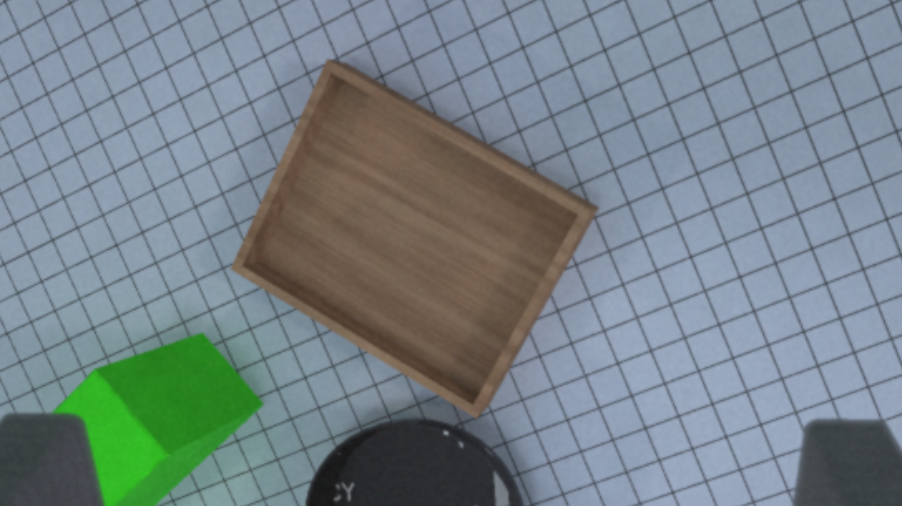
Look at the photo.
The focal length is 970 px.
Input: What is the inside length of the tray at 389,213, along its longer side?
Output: About 9.8 centimetres
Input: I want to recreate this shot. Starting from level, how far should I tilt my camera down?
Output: About 72°
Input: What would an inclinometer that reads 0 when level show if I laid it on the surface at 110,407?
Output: About 1°
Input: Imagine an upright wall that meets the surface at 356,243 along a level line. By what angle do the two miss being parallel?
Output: About 90°
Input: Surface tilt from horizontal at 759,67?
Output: About 0°
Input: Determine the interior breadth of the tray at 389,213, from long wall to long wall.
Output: About 7.7 centimetres
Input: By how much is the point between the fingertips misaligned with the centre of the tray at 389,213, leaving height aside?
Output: About 8.4 centimetres
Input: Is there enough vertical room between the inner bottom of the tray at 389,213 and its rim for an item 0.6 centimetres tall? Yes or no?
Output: Yes
